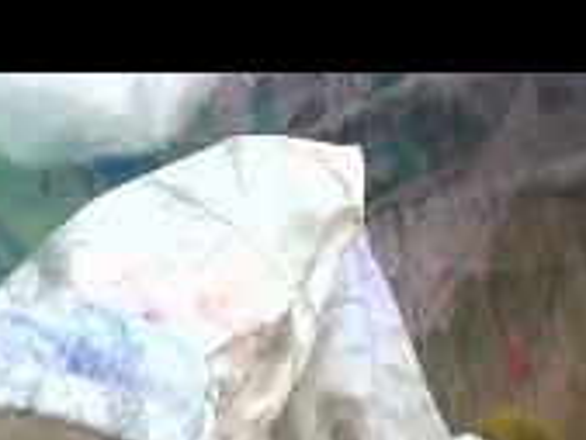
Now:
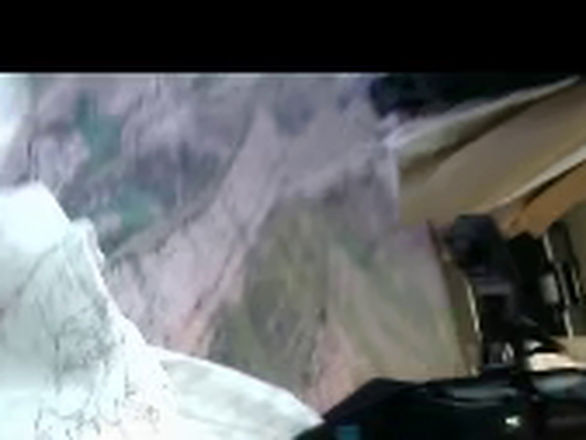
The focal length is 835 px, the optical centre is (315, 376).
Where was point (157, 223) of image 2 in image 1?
[422, 178]
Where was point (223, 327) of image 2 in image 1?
[465, 303]
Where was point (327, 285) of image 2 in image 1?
[561, 282]
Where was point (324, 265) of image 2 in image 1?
[560, 259]
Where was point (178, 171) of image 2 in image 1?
[447, 127]
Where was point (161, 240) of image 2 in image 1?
[422, 197]
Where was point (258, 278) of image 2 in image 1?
[501, 259]
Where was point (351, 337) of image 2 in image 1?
[575, 343]
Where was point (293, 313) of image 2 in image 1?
[527, 304]
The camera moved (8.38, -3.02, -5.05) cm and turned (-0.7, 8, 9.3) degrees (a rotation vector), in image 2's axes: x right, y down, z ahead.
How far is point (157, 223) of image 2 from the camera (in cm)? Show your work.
Match in image 1: (422, 178)
Lens distortion: small
Without the rotation = (422, 178) rotated by (0.7, -8, -9.3) degrees = (271, 163)
Disparity in x = 271 - 157 = 114 px
Pixels from centre = 271 - 315 = -44 px
Depth = (focal length * move right - pixels from centre * move ahead) / disparity = (835 * 8.38 - (-44) * (-5.05)) / 114 = (6997.3 - 222.2) / 114 = 6775.1 / 114 = 59.4 cm
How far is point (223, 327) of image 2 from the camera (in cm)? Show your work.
Match in image 1: (465, 303)
Lens distortion: small
Without the rotation = (465, 303) rotated by (0.7, -8, -9.3) degrees = (333, 280)
Disparity in x = 333 - 223 = 110 px
Pixels from centre = 333 - 315 = 18 px
Depth = (focal length * move right - pixels from centre * move ahead) / disparity = (835 * 8.38 - 18 * (-5.05)) / 110 = (6997.3 - (-90.9)) / 110 = 7088.2 / 110 = 64.4 cm
